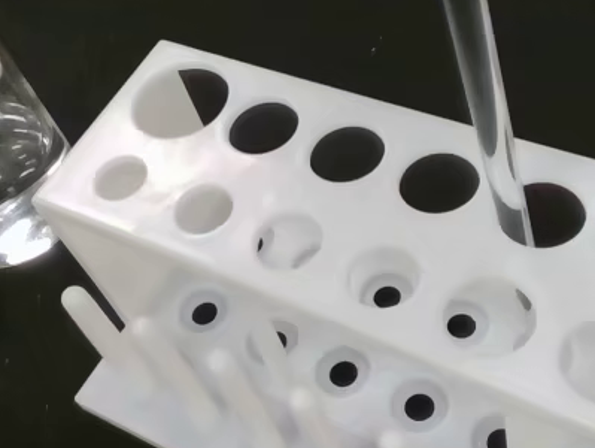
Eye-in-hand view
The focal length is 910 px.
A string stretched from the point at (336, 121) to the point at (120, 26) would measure 21.9 centimetres.
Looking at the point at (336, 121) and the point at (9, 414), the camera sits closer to the point at (336, 121).
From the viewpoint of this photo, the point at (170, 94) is 30.1 centimetres away.
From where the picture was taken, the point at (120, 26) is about 44.8 centimetres away.
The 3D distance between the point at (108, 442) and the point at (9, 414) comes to 4.2 centimetres.
